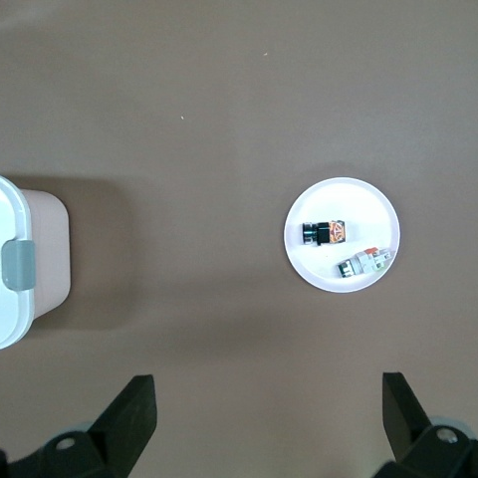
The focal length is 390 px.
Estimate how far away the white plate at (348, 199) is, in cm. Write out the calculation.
Real size: about 18.4 cm
Edge pixels: (301, 275), (382, 194)
Apparent size = sqrt((382 - 301)^2 + (275 - 194)^2) = 115 px
Depth = focal length * real size / apparent size = 390 * 18.4 / 115 = 62.4 cm
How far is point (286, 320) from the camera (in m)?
0.65
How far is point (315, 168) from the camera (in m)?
0.62
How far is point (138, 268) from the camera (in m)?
0.65
